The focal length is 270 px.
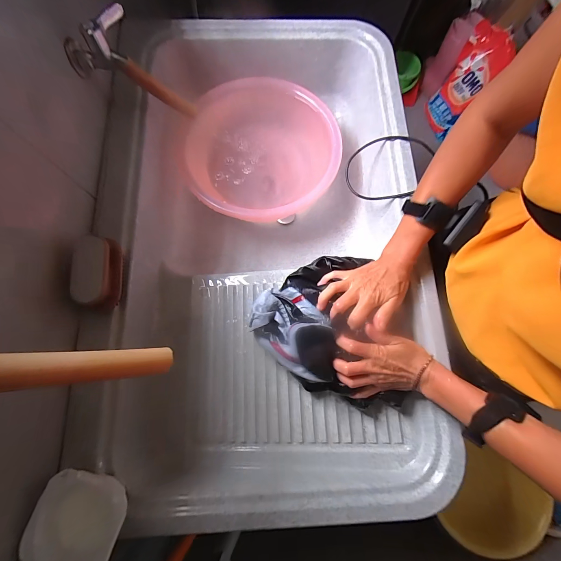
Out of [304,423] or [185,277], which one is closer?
[304,423]

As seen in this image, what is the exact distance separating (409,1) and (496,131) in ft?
5.125

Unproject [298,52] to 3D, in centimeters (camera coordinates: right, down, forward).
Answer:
(4.0, -51.0, 59.4)

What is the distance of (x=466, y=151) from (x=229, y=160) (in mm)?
429

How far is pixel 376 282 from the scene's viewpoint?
1.304 feet

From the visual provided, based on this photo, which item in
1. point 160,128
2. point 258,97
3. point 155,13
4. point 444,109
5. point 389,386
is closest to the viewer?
point 389,386

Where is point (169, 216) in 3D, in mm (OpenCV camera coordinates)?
(-249, -143, 598)

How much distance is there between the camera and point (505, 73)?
0.271 metres

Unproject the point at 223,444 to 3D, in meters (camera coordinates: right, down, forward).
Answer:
(-0.094, 0.272, 0.441)

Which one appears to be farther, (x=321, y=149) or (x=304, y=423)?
(x=321, y=149)

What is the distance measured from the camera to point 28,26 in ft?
1.833

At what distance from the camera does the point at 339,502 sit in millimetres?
358

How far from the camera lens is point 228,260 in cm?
62.0

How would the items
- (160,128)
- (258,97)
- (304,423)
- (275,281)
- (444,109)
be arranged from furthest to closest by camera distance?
(444,109) → (258,97) → (160,128) → (275,281) → (304,423)

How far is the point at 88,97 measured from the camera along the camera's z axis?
0.723 meters

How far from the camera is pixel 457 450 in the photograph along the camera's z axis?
372 millimetres

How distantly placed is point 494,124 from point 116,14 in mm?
519

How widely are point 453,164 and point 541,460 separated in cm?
33.1

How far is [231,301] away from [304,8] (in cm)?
176.8

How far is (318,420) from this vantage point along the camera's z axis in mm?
433

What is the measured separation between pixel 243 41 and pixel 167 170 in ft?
1.063

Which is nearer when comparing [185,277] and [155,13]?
[185,277]

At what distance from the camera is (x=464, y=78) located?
130.1 centimetres
